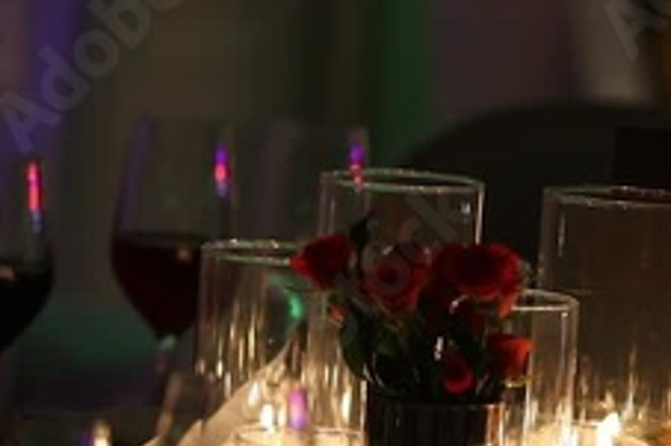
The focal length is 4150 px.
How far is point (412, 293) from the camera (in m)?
2.134
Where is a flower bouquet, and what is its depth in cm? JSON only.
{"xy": [418, 420], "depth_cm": 217.4}
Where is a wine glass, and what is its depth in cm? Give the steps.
Pixel: (169, 220)
Opposite edges: (158, 373), (184, 119)
Size in the image = √((184 - 158)² + (373 - 119)²) = 255 px
Actual size ≈ 14.5 cm
Distance from the camera = focal length × actual size / size in the image = 4150 × 14.5 / 255 = 236.0 cm
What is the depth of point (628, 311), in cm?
238.4
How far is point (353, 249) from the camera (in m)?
2.166
